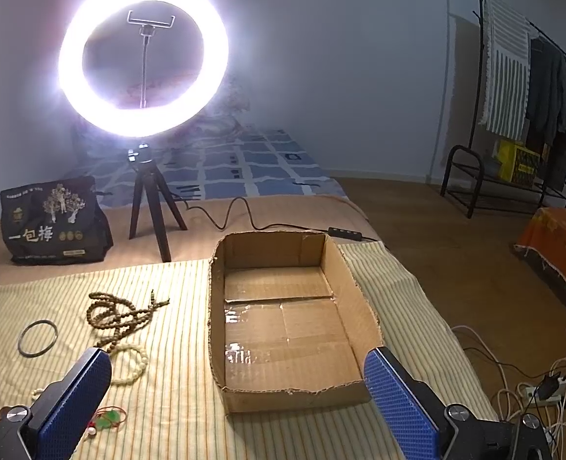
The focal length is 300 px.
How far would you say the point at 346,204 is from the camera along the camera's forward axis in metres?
0.747

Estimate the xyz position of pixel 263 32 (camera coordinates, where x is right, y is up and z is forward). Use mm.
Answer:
(-63, 1127, 1446)

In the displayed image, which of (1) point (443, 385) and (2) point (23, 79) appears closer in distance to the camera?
(1) point (443, 385)

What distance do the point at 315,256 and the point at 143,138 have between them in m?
0.338

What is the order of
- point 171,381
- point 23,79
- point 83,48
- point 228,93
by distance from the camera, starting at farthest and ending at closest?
point 228,93
point 23,79
point 83,48
point 171,381

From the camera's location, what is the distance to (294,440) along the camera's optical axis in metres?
0.242

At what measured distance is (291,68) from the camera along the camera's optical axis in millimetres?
1576

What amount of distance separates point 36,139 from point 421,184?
7.341 feet

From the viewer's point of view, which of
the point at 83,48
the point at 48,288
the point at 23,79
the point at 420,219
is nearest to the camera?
the point at 83,48

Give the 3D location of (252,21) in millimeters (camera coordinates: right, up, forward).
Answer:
(-120, 1184, 1403)

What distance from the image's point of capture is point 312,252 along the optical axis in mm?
475

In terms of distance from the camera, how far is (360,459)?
0.225 m

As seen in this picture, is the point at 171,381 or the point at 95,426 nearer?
the point at 95,426

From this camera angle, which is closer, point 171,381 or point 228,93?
point 171,381

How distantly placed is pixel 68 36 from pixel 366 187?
5.773 feet

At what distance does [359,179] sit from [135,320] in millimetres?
1822

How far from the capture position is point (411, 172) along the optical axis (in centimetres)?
202.6

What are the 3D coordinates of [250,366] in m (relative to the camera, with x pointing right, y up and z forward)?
(-0.034, -0.153, 0.311)

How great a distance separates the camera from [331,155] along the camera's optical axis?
1.879 meters

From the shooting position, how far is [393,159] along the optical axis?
1959mm

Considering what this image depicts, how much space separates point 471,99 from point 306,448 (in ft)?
7.920

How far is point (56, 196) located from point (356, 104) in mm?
1728

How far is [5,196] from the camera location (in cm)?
40.0
